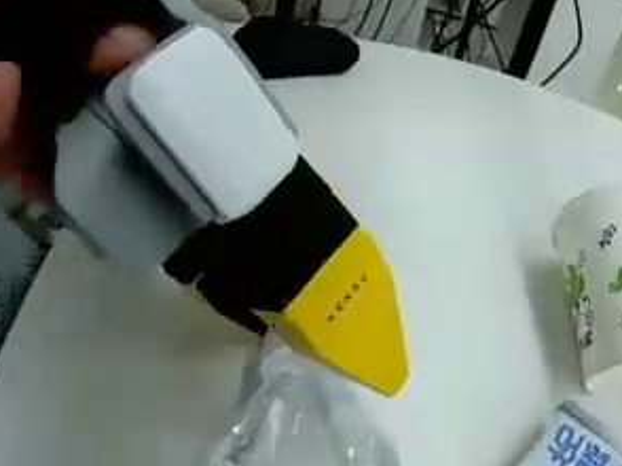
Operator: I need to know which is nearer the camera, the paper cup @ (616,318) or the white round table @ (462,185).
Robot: the paper cup
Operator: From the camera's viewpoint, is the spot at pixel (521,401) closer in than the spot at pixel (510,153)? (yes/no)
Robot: yes
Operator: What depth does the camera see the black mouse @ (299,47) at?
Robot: 31.8 cm
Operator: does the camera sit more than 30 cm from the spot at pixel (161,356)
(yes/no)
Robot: no
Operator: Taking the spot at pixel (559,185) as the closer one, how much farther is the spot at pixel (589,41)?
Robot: 120.0 cm
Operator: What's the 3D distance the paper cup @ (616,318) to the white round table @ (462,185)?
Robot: 12.4 cm
